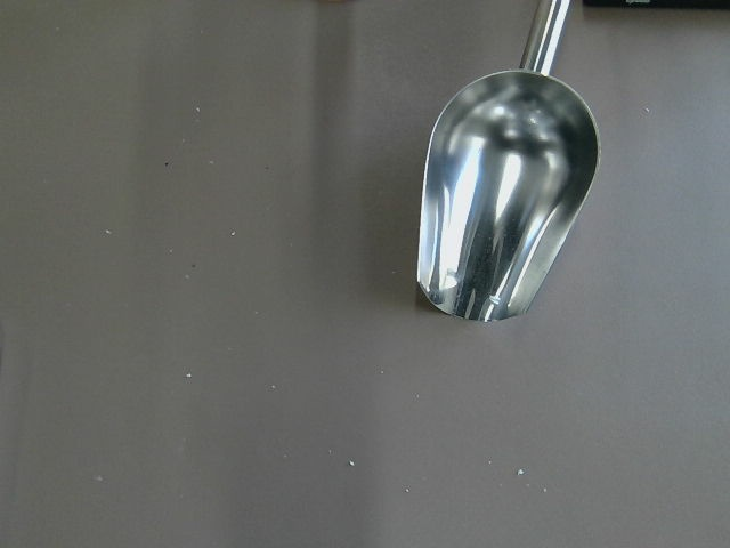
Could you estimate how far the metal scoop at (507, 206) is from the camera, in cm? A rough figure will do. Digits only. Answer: 32
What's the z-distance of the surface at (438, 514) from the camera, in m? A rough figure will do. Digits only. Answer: 0.32
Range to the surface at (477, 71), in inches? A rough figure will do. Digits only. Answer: 14
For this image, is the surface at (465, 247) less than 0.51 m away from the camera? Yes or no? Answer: Yes
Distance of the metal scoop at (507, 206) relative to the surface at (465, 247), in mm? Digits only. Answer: 35
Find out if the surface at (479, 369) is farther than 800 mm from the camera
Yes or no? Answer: No
